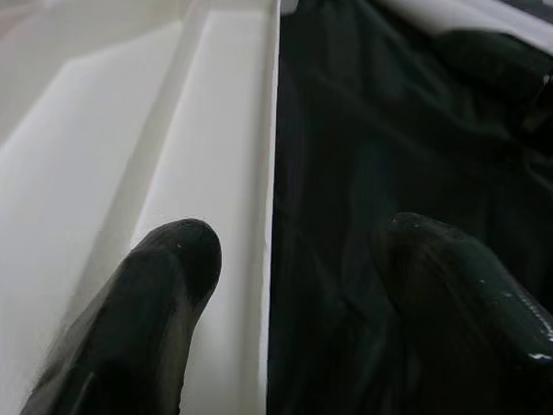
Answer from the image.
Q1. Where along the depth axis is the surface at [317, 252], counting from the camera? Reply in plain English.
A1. I'd say 5.9 inches.

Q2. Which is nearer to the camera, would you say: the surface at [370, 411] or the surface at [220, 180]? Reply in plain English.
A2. That would be the surface at [370, 411].

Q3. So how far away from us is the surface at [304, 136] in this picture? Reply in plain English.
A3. Roughly 7.8 inches from the viewpoint.

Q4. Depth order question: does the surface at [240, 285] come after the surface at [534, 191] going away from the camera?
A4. Nope

